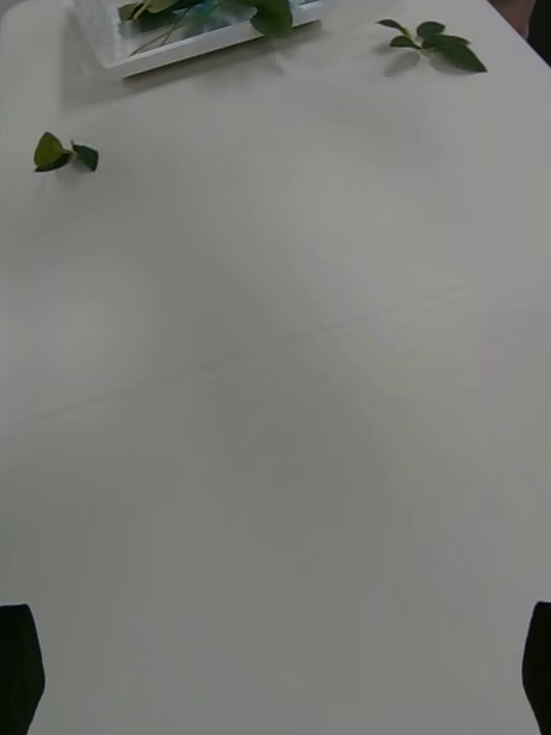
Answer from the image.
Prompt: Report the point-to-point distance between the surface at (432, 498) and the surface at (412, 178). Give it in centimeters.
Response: My estimate is 35.4 cm.

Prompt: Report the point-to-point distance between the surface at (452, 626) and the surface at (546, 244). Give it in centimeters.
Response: My estimate is 36.1 cm.

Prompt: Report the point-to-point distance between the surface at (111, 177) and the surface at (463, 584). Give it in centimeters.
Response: My estimate is 60.4 cm.

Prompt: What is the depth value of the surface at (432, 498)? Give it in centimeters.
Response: Depth: 43.8 cm.

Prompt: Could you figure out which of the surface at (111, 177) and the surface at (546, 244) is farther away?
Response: The surface at (111, 177) is deeper.

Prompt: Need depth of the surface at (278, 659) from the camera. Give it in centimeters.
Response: Depth: 40.3 cm.

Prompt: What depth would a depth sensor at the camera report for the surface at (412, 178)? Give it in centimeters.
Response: Depth: 60.4 cm.

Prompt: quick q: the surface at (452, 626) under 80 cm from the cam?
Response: yep

